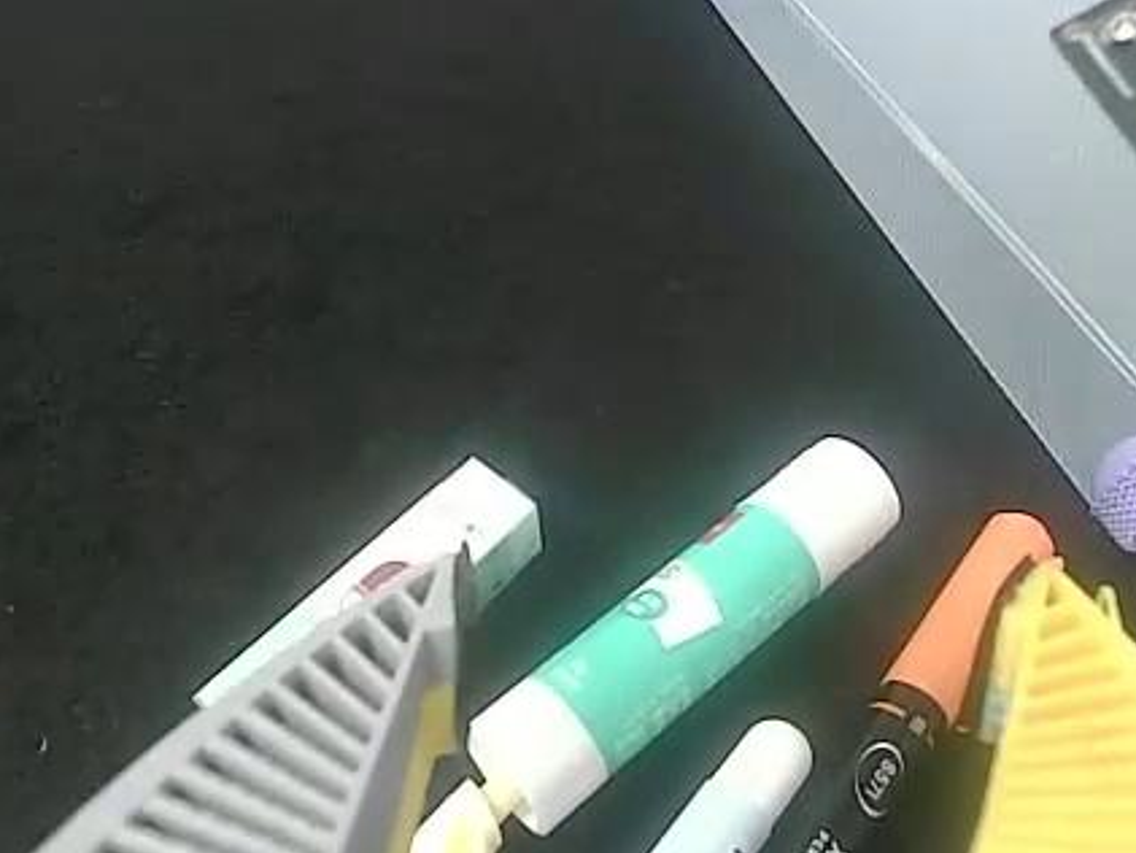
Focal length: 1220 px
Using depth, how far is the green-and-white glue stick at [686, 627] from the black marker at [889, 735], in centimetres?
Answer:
It's about 3.5 centimetres.
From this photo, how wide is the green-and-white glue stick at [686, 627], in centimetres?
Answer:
Around 1.9 centimetres across.
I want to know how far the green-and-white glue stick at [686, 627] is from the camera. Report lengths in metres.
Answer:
The depth is 0.197 metres.
